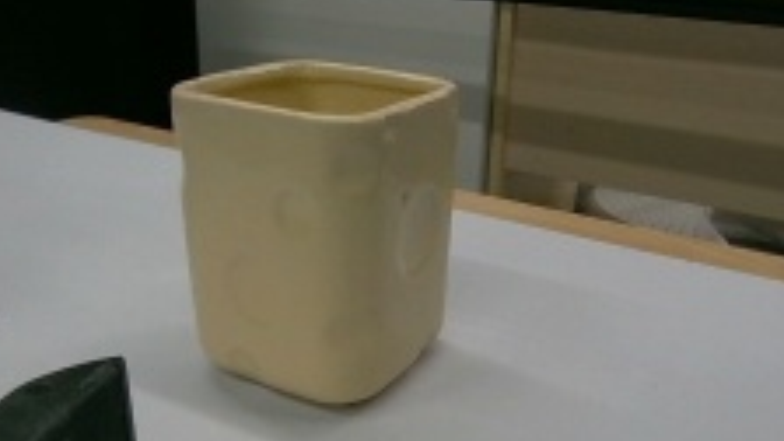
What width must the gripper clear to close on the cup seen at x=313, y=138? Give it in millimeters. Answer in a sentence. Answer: For the cup seen at x=313, y=138, the width is 96 mm.
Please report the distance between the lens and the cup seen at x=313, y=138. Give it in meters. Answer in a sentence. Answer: The estimated depth of the cup seen at x=313, y=138 from the camera is 0.228 m.
